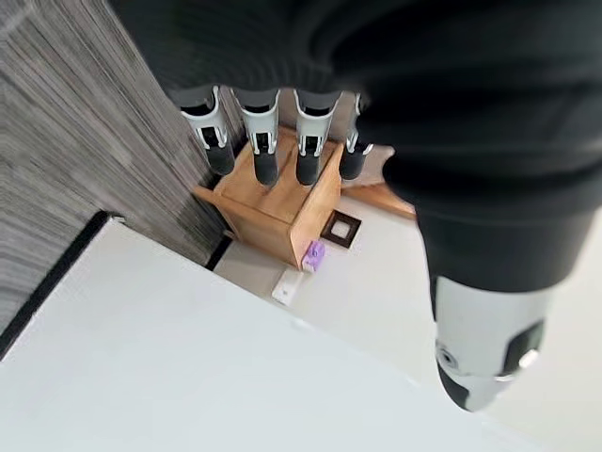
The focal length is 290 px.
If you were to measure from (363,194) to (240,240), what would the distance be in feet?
1.66

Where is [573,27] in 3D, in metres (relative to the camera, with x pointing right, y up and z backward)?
(0.035, 0.028, -0.038)

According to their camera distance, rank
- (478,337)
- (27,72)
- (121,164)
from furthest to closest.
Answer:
1. (121,164)
2. (27,72)
3. (478,337)

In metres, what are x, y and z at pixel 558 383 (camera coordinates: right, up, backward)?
(0.780, -0.439, -0.892)

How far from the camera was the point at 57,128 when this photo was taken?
0.54m

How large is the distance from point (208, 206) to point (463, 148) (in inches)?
40.48

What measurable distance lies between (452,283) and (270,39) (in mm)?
64

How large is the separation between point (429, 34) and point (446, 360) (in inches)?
3.03

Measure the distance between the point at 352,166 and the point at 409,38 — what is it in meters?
0.12

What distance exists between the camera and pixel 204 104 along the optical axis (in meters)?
0.13

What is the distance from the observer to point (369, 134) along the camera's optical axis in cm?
6.3

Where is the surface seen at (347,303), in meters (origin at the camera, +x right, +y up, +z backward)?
(0.146, -0.217, -1.025)

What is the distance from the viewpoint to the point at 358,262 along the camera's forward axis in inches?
42.40

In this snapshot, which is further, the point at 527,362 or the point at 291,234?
the point at 291,234

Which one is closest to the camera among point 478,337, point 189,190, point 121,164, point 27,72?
point 478,337

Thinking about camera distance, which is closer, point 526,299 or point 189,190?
point 526,299

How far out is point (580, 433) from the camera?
83.0cm

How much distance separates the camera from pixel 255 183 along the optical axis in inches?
35.28

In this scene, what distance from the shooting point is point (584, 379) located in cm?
88.5

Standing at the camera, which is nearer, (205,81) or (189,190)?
(205,81)

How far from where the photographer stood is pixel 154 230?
33.38 inches

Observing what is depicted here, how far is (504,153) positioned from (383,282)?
103.5 centimetres

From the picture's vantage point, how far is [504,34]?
0.04m
